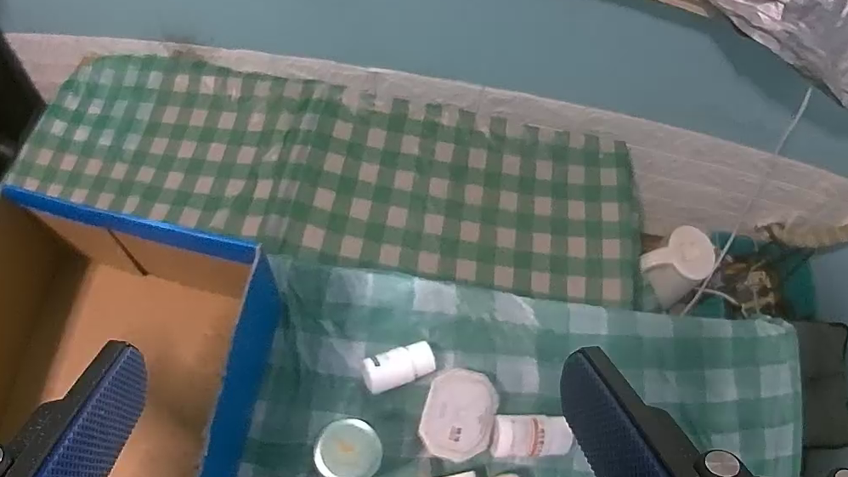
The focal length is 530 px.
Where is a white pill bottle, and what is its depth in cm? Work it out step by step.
Pixel: (398, 366)
Opposite edges: (364, 379), (433, 354)
Size in pixels = sqrt((433 - 364)^2 + (379 - 354)^2) = 73 px
Actual size ≈ 5.3 cm
Depth = focal length * actual size / size in pixels = 530 * 5.3 / 73 = 38.5 cm
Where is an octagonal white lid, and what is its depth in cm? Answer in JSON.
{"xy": [458, 412], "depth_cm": 34.6}
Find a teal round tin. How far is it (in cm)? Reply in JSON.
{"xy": [347, 451], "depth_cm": 29.7}
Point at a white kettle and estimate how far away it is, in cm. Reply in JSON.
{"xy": [683, 255], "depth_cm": 89.3}
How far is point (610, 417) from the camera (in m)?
0.086
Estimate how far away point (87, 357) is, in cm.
38.4
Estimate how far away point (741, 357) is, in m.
0.363
